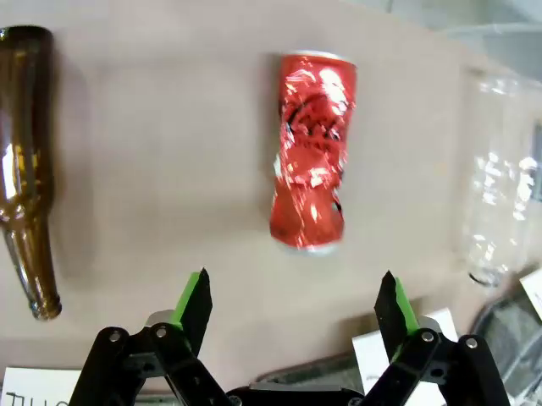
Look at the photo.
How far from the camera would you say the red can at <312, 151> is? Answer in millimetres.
Roughly 186 millimetres from the viewpoint.

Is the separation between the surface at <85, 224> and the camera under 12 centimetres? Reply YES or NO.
NO

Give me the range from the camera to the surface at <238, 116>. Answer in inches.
Approximately 8.1 inches.

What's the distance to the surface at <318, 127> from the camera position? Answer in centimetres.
Estimated at 17.9 centimetres.

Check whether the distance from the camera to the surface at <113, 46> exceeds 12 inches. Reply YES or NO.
NO

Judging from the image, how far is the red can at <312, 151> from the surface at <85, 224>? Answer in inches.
Best guess: 6.6 inches.

